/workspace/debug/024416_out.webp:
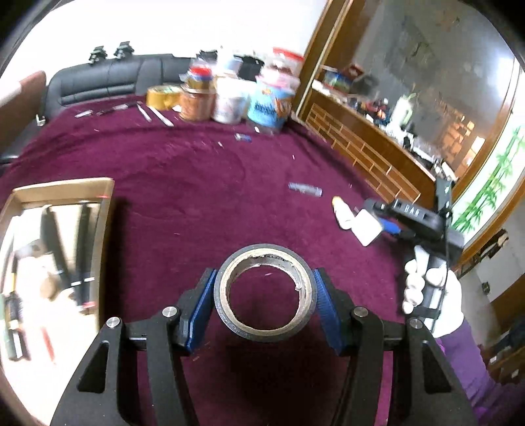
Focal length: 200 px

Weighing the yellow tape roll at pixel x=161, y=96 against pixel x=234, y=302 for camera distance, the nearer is pixel x=234, y=302.
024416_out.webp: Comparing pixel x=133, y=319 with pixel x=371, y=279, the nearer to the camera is pixel x=133, y=319.
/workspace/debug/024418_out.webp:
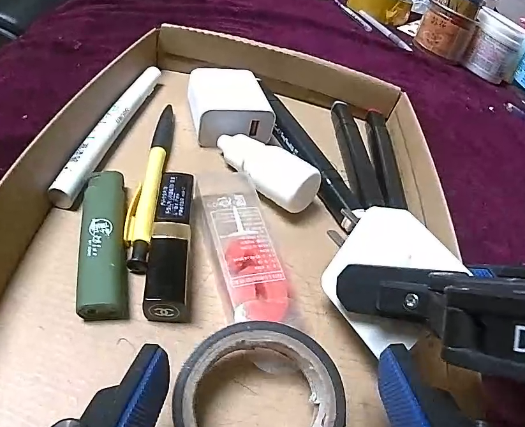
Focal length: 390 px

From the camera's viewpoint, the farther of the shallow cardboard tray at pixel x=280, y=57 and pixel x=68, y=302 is the shallow cardboard tray at pixel x=280, y=57.
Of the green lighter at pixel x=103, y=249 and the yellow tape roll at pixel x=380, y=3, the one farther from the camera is the yellow tape roll.
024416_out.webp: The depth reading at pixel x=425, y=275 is 20 cm.
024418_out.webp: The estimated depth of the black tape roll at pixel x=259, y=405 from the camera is 13 cm.
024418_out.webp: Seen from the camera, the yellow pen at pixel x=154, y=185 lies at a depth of 19 cm.
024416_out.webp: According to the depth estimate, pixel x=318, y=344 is 18 cm from the camera.
